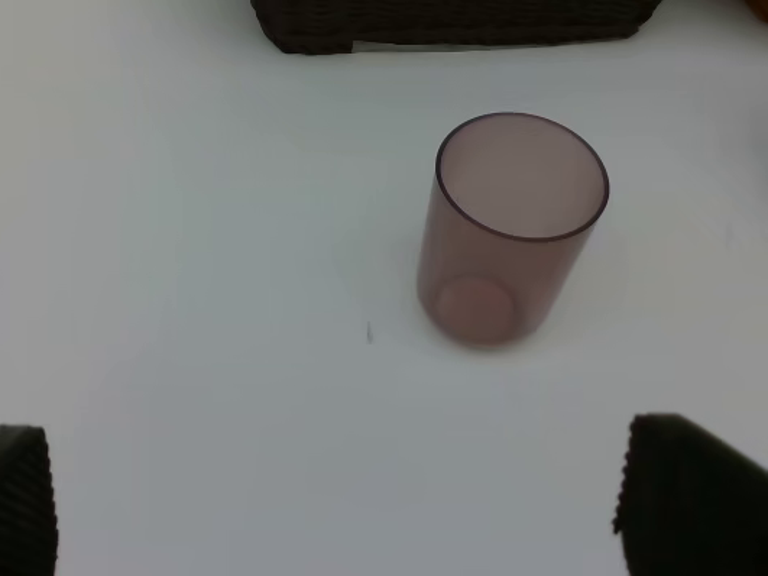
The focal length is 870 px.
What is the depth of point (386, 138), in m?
0.493
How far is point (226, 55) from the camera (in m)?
0.527
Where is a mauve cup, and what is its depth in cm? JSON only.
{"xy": [522, 188], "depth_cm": 39.0}
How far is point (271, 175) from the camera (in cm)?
47.1
